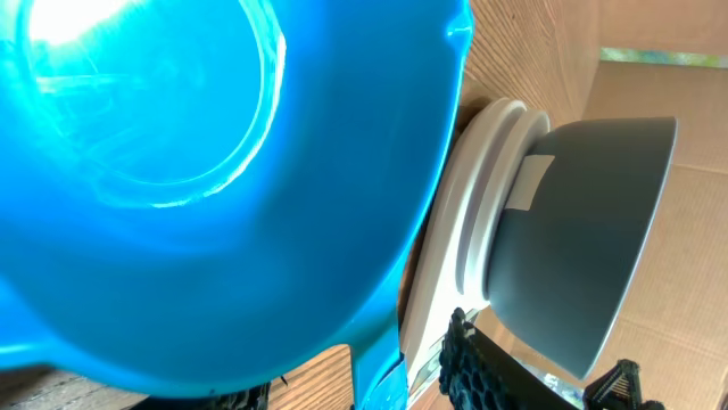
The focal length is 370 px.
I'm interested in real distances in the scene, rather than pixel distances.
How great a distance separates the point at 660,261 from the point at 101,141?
1.06 metres

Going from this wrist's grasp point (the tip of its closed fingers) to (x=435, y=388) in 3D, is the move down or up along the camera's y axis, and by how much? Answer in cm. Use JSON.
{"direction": "down", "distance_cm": 15.0}

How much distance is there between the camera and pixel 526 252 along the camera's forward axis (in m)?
0.19

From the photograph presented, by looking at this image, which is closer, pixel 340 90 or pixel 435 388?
pixel 340 90

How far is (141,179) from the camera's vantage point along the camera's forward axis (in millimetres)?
79

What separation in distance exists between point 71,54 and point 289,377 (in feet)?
0.42

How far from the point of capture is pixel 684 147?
0.81 meters

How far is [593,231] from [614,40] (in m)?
0.81

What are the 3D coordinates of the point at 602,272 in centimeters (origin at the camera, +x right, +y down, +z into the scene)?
(10.8, 3.0, 16.6)

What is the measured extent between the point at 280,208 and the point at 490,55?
0.20 meters

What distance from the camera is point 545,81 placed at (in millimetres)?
396

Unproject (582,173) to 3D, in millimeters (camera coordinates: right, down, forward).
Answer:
(108, -16, 183)

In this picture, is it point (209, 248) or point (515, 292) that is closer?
point (209, 248)

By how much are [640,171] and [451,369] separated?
0.14m

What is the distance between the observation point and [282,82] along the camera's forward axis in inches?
4.06

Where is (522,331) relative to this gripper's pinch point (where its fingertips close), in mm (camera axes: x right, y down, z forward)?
(93, 40, 120)

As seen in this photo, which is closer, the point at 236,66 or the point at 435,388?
the point at 236,66

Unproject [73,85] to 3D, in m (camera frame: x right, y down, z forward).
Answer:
(-0.052, -0.021, 0.065)

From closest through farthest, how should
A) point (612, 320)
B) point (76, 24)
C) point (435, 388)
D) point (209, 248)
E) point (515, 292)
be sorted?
point (76, 24) < point (209, 248) < point (612, 320) < point (515, 292) < point (435, 388)

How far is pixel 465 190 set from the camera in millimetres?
205

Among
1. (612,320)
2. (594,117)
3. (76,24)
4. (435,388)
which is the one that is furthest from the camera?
(594,117)

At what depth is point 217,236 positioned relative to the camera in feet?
0.30

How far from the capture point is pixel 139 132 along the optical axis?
0.08 metres

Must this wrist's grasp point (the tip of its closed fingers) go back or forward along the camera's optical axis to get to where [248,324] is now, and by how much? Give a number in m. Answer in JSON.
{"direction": "back", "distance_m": 0.022}

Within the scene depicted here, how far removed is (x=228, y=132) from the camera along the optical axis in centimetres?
9.5

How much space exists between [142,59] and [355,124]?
51 mm

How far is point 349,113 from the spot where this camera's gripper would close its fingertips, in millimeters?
60
